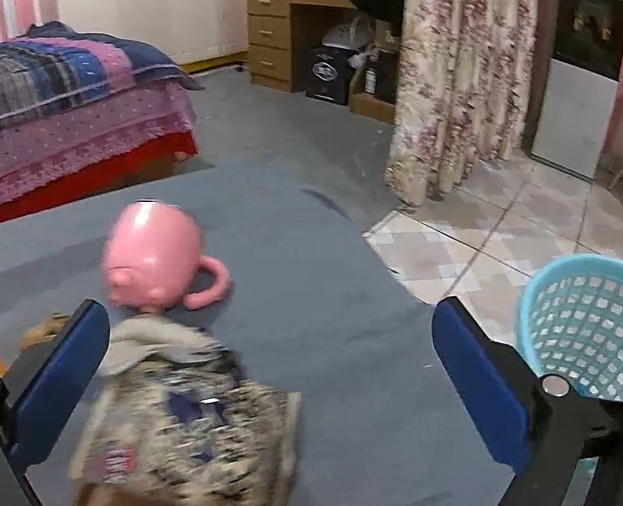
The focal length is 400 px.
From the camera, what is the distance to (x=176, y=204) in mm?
414

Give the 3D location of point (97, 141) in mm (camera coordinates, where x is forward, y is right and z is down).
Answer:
(1049, -650, -327)

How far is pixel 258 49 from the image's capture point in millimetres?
2253

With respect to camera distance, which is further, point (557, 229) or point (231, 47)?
point (231, 47)

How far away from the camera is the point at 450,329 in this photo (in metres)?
0.103

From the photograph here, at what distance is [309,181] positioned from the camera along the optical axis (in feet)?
4.809

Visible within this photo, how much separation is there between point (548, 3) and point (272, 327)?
2014mm

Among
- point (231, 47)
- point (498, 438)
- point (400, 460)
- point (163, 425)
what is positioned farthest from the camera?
point (231, 47)

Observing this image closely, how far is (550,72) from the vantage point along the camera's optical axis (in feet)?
4.642

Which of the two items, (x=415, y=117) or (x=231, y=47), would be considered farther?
(x=231, y=47)

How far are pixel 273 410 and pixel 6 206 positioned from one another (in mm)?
1115

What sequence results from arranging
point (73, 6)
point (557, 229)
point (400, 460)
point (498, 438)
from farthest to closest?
point (73, 6) > point (557, 229) > point (400, 460) > point (498, 438)

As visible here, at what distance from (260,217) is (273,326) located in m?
0.142

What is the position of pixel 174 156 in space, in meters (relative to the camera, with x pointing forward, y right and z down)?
(1.299, -0.479, -0.331)

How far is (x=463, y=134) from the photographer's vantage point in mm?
1244

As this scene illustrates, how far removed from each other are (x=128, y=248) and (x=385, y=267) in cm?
23.1

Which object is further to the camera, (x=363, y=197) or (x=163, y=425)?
(x=363, y=197)

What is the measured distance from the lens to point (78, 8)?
5.787 feet

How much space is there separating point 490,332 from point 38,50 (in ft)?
5.762

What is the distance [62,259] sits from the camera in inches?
13.10

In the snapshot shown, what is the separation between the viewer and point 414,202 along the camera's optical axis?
1.277 m

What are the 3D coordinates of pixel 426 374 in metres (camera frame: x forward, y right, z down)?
(0.282, 0.087, 0.093)

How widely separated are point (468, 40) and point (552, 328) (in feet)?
3.074
